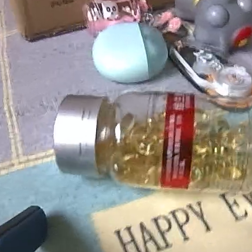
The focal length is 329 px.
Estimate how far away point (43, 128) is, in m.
0.190
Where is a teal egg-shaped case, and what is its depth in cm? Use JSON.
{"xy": [126, 54], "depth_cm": 20.7}
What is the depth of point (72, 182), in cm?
16.5
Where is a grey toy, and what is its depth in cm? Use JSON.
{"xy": [212, 17], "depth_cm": 22.2}
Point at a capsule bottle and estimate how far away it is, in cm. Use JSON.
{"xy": [162, 139], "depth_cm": 13.8}
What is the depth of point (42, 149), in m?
0.180
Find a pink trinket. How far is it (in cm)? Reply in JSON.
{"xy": [109, 10], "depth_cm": 24.2}
